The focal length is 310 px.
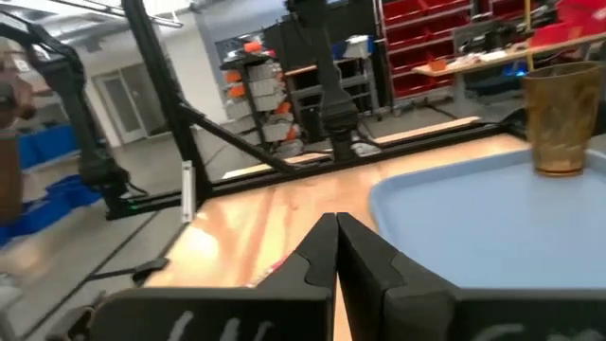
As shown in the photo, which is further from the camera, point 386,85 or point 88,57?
point 88,57

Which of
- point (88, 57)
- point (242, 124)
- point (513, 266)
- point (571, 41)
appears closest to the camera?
point (513, 266)

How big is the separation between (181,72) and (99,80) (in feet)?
3.979

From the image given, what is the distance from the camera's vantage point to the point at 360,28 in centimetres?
371.4

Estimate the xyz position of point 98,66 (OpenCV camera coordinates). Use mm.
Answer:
(-3127, -1603, 4636)

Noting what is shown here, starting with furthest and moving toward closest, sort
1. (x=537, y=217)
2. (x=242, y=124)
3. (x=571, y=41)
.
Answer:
(x=242, y=124) > (x=571, y=41) > (x=537, y=217)

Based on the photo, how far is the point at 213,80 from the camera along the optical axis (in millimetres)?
4964

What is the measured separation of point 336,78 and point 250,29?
4.633 m

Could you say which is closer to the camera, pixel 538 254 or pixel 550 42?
pixel 538 254

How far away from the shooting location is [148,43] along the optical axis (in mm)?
616

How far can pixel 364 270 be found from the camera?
7.1 centimetres

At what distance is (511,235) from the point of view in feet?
1.204

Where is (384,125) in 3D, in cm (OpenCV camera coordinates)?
(91.8, -53.0, 350.1)

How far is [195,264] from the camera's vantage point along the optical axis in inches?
19.04

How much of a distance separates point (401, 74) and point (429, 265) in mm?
3671

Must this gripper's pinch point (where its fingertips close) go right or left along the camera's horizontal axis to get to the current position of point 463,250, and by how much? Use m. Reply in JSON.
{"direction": "right", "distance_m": 0.179}

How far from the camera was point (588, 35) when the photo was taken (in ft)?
6.579

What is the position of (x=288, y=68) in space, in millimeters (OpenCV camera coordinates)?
(-186, -1206, 3583)

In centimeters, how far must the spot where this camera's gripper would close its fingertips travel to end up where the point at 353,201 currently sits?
44.8

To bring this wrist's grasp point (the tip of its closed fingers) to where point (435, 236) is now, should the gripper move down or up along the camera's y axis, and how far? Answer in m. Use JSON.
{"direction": "down", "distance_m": 0.066}

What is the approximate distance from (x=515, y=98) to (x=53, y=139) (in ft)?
14.411

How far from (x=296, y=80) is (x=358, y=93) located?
0.773 m

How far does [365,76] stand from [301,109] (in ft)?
2.806

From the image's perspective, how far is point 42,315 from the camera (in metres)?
1.906

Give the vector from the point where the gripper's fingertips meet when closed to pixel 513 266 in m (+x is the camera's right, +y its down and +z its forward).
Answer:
(0.211, 0.082, 0.213)

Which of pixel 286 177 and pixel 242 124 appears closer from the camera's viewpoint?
pixel 286 177

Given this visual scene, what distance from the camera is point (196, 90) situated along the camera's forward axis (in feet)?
16.304
